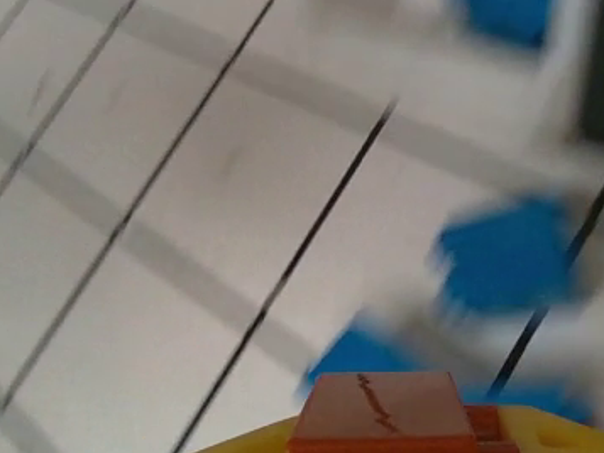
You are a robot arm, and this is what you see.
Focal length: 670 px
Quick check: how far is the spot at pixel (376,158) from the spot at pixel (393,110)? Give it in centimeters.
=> 2.3 centimeters
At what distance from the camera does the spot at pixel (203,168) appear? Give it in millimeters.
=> 328 millimeters
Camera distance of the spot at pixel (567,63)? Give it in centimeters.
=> 19.1 centimeters
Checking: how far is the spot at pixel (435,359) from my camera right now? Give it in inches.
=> 9.4 inches
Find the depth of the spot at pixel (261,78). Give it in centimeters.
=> 33.0 centimeters
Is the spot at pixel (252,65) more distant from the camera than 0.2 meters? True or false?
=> true
